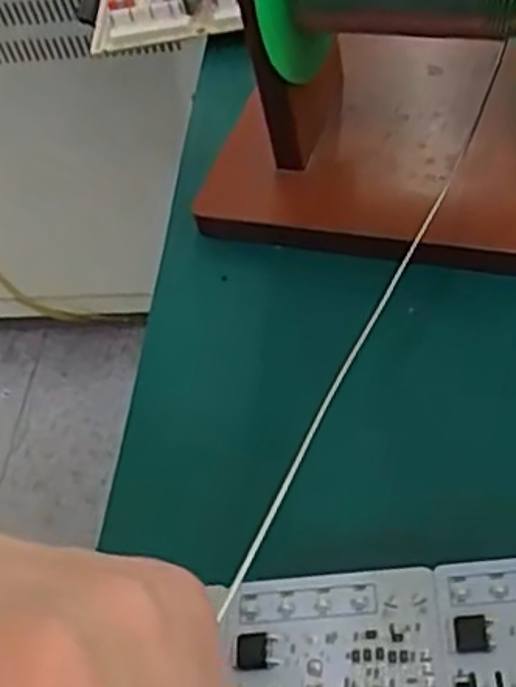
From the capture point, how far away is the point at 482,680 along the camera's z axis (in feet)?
0.525

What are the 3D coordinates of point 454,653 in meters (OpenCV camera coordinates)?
(0.037, 0.058, 0.164)

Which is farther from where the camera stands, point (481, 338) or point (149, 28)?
point (149, 28)

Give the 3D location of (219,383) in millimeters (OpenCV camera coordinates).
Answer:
(-11, 12, 261)

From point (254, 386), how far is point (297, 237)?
0.048 meters

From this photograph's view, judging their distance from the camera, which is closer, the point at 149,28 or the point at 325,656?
the point at 325,656

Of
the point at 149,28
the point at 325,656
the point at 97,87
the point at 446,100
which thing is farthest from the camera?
the point at 97,87

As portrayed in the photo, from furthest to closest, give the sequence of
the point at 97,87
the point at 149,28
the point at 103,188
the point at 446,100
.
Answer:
the point at 103,188, the point at 97,87, the point at 149,28, the point at 446,100

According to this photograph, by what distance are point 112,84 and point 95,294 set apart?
0.302m

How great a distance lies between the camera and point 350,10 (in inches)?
9.33

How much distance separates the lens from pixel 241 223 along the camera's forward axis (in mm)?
272

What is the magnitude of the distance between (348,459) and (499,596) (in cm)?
9.4

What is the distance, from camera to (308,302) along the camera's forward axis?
264 millimetres

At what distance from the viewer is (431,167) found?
0.270 meters

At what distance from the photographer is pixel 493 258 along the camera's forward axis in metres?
0.247

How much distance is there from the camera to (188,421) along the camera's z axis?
261 millimetres

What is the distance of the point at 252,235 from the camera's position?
275 millimetres

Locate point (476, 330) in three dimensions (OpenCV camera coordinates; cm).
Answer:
(6.4, -0.4, 25.2)

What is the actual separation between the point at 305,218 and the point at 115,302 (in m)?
0.843

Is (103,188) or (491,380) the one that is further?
(103,188)

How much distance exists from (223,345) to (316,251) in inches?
1.64

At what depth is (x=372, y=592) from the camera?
17.4 centimetres
